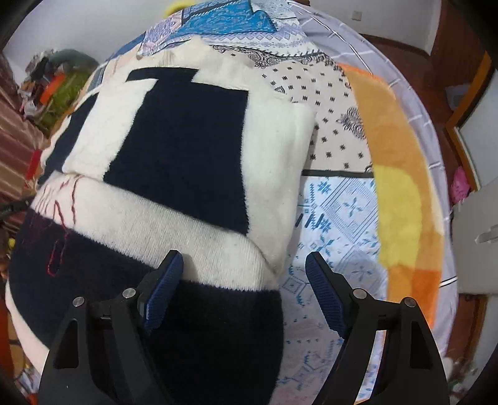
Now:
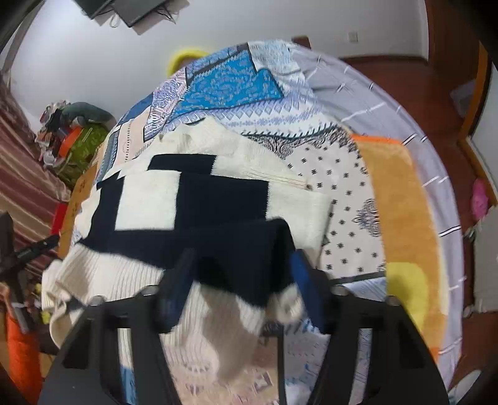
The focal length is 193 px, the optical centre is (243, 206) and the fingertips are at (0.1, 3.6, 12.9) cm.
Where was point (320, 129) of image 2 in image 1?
[307, 53]
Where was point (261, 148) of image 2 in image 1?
[247, 62]
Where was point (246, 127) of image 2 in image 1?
[236, 44]
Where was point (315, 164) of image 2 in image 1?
[300, 73]
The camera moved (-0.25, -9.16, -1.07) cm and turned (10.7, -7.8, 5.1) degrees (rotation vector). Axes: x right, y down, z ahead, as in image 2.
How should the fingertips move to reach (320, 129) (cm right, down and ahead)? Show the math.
In image 1: (307, 53)
Lens distortion: too large to triangulate
Depth by eye ≈ 26.0 cm
Right of the camera ≈ 11.7 cm
Down from the camera ≈ -11.9 cm
From the fingertips = (right, down, depth) − fingertips = (11.7, -11.9, 26.0) − (0.1, 3.6, 12.9) = (11.6, -15.5, 13.1) cm
Between the fingers? no
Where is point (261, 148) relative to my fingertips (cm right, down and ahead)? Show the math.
In image 1: (247, 62)
Lens distortion: too large to triangulate
Depth by eye ≈ 24.1 cm
Right of the camera ≈ 2.3 cm
Down from the camera ≈ -7.5 cm
From the fingertips = (right, down, depth) − fingertips = (2.3, -7.5, 24.1) − (0.1, 3.6, 12.9) = (2.2, -11.1, 11.2) cm
Between the fingers? no
